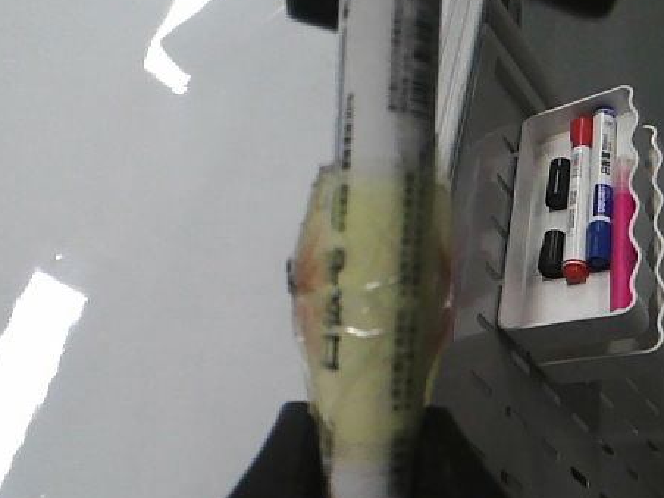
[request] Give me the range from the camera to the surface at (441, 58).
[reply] 0.393 metres
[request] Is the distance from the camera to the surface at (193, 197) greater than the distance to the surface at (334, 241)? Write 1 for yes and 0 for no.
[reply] 1
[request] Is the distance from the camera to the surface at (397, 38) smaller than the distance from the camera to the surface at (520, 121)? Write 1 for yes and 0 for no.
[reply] 1
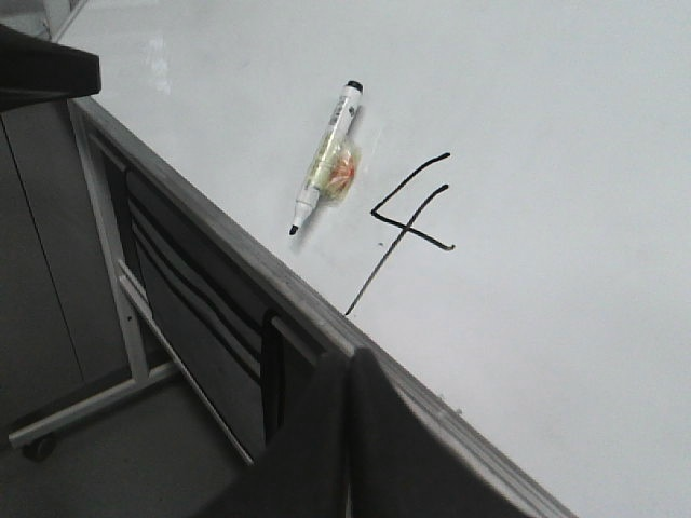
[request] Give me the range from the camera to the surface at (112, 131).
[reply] 0.620 metres
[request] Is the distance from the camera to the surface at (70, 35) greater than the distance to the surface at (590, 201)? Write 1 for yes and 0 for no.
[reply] 1
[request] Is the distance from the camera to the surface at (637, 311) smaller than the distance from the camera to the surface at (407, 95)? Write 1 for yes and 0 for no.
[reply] 1
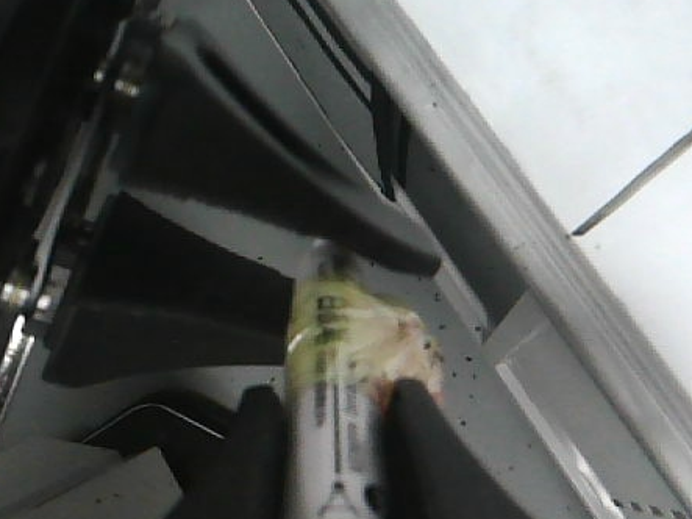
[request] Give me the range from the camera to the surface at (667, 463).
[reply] 0.215 metres
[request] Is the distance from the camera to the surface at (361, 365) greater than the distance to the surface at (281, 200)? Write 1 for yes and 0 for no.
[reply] 0
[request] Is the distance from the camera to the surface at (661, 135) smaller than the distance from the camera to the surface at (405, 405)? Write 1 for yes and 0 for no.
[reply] 0
